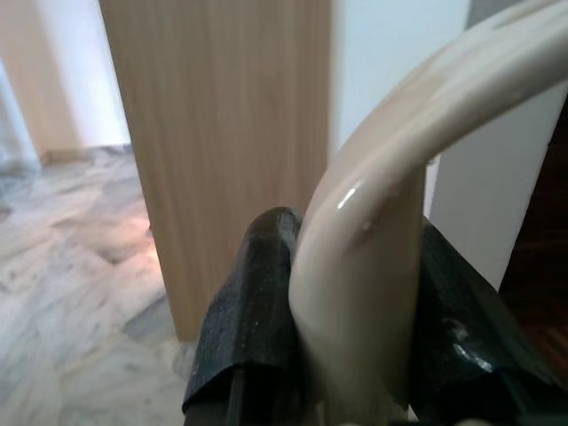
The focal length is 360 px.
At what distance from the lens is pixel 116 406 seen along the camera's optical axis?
87.9 cm

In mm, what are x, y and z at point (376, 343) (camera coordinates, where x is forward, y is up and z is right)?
(57, -22, 15)

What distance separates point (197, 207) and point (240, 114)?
240mm

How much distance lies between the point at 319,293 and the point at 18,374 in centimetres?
126.6

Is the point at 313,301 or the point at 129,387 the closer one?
the point at 313,301

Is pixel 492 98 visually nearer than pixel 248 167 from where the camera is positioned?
Yes

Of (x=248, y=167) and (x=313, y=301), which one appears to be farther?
(x=248, y=167)

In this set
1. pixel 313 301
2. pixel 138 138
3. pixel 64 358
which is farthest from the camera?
pixel 64 358

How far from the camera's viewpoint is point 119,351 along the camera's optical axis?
1.05 m

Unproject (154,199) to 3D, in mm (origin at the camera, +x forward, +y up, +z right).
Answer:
(835, 20, -300)

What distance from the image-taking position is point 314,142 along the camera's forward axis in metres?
0.84

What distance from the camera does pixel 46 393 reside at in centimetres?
92.6

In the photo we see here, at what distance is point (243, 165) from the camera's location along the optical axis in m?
0.83

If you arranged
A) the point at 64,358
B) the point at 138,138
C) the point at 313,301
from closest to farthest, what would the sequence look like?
the point at 313,301 < the point at 138,138 < the point at 64,358

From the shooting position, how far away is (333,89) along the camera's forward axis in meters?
0.81

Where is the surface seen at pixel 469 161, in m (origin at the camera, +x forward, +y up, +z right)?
(0.421, 0.055, 0.219)

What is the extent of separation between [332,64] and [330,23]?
87 mm

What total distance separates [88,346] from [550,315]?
1.26 metres

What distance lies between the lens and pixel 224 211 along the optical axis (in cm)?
86.9

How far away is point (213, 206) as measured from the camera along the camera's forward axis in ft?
2.82

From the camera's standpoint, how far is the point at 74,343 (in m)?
1.08

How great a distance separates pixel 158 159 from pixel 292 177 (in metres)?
0.31

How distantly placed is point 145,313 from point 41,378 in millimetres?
315
